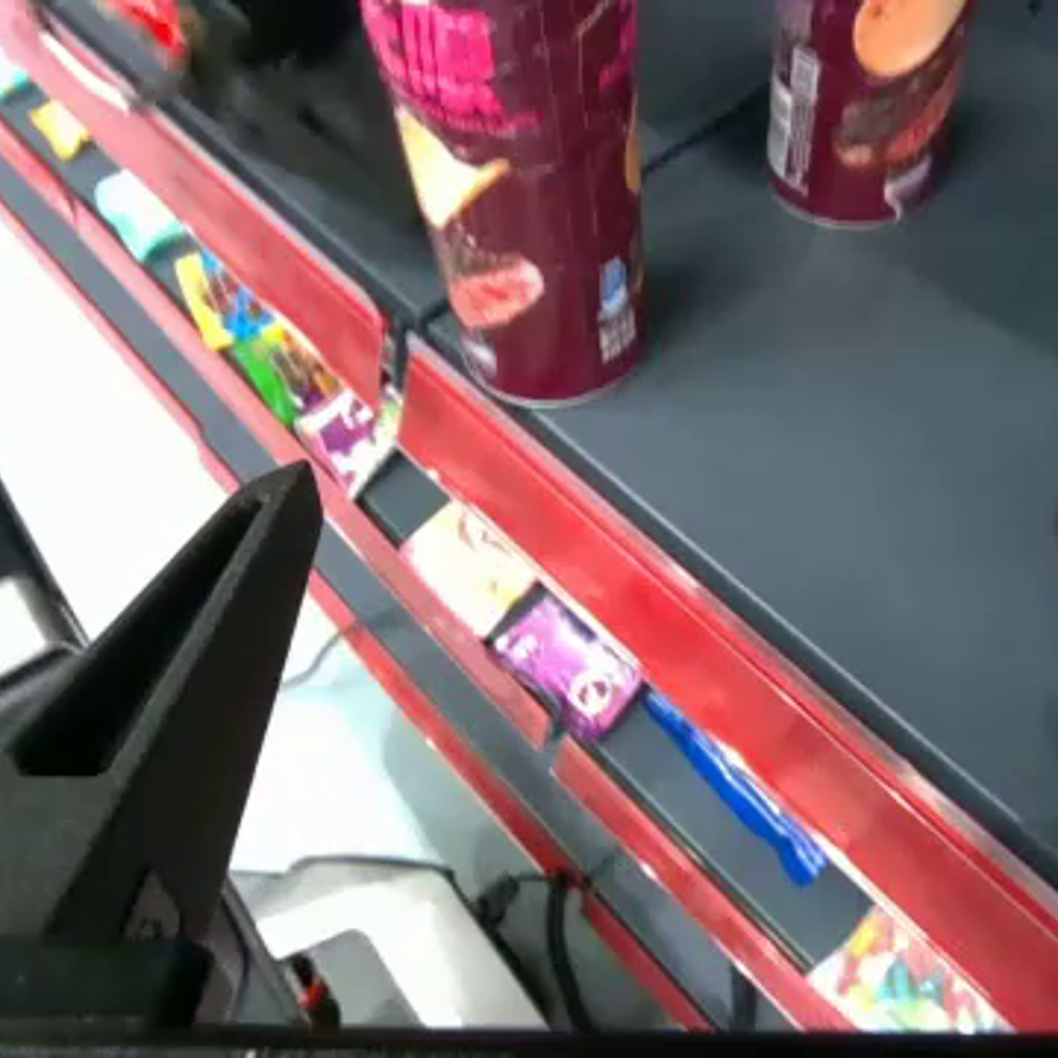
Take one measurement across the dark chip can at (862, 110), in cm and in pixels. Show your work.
Real span ≈ 5.8 cm
Opposite edges: (770, 105), (946, 115)
Span in the image = √((946 - 770)² + (115 - 105)²) = 176 px
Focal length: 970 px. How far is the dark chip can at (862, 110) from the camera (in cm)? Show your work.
Depth = focal length · real span / span in the image = 970 · 5.8 / 176 = 32.0 cm
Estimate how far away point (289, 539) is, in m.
0.11
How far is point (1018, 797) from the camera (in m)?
0.24
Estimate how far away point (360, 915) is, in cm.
103.0
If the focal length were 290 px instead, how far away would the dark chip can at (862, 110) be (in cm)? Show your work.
Depth = focal length · real span / span in the image = 290 · 5.8 / 176 = 9.6 cm
